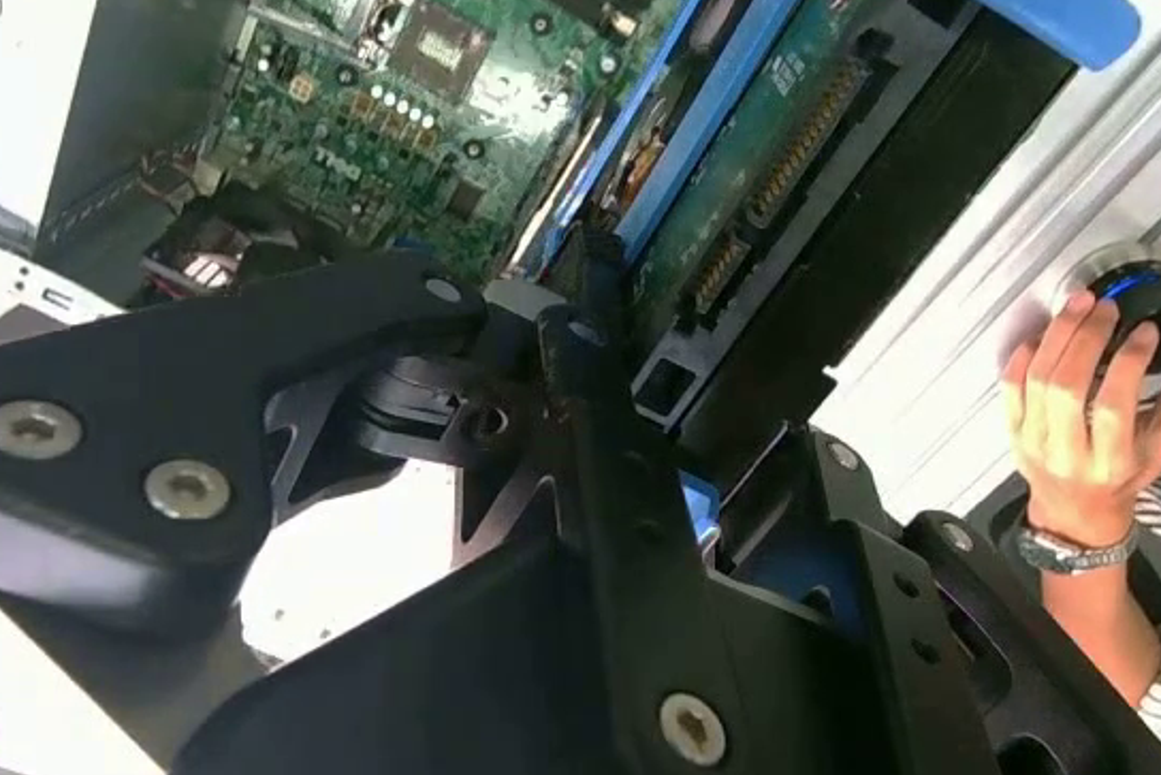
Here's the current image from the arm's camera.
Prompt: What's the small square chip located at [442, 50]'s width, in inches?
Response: 1.6 in

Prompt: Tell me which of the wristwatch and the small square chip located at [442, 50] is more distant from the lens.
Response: the wristwatch

